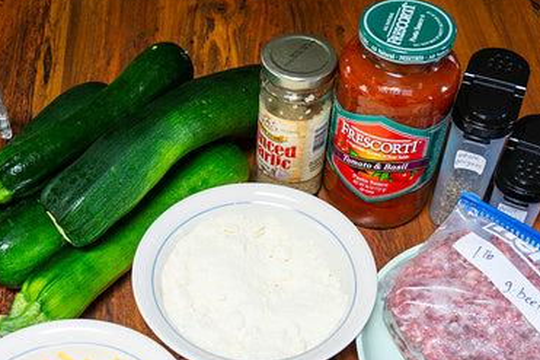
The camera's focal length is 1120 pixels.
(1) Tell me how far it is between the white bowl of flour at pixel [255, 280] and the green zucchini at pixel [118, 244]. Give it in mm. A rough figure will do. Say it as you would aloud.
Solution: one hundred seven millimetres
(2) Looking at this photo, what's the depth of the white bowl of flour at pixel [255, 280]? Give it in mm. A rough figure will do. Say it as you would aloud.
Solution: eight hundred nineteen millimetres
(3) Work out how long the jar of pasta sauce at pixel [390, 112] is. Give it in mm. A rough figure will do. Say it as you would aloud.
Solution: one hundred sixty-three millimetres
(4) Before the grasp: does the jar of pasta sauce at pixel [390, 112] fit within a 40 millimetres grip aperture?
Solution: no
